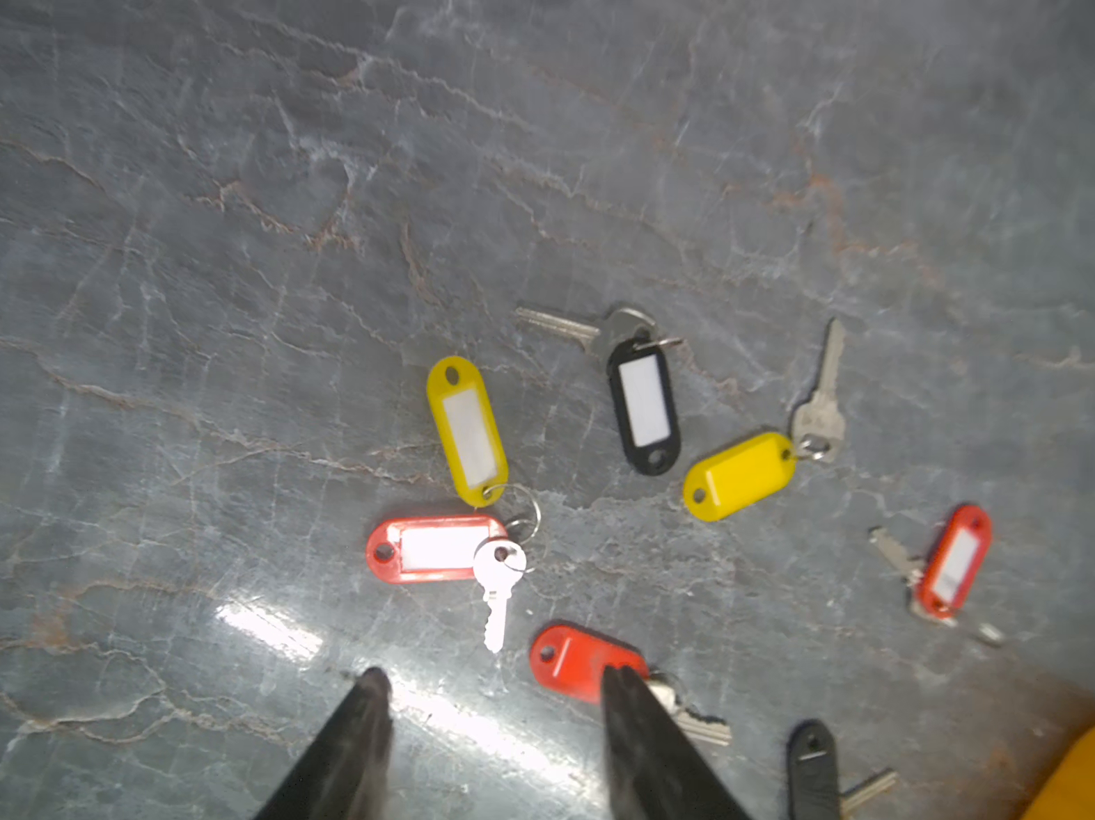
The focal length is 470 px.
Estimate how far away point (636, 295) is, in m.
0.172
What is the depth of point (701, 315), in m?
0.176
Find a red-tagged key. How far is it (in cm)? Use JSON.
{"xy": [423, 549], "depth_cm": 16.1}
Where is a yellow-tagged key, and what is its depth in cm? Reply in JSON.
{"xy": [747, 471], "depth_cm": 18.0}
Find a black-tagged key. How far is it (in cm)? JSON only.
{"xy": [636, 366], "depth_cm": 17.0}
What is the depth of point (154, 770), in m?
0.151
